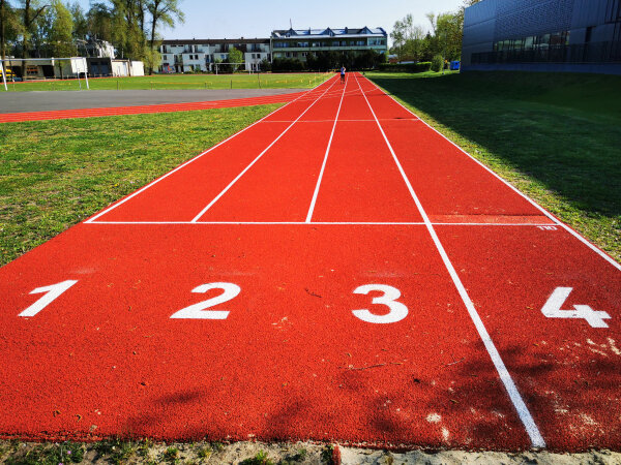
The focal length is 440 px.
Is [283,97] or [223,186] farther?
[283,97]

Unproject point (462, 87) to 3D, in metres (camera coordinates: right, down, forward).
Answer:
(13.02, -12.49, 37.59)

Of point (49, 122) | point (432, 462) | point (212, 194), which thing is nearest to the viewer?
point (432, 462)

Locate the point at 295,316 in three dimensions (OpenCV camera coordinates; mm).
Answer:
(-158, 887, 4602)

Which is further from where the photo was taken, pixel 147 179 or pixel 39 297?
pixel 147 179

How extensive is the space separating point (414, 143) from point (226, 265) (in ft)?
32.1

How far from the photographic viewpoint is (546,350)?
13.2 ft

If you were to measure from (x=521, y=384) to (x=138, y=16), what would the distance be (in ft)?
276

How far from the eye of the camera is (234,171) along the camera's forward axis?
1066cm

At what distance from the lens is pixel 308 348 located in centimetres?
409

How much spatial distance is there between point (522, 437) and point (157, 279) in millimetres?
4210

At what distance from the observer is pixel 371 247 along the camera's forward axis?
6.27 metres

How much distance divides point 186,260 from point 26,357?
225 cm

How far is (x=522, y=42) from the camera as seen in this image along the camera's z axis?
3803 cm

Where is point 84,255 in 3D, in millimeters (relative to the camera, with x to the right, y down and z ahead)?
(-3185, 328, 6164)

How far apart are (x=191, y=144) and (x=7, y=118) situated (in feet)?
45.8

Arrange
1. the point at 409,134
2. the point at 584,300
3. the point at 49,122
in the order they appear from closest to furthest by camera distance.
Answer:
the point at 584,300 → the point at 409,134 → the point at 49,122

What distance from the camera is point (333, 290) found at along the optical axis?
510 cm

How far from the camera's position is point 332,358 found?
396 centimetres

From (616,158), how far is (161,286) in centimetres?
1191

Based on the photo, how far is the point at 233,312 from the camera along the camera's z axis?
185 inches

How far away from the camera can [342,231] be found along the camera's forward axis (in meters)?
6.85

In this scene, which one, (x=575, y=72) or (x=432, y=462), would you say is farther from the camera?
(x=575, y=72)
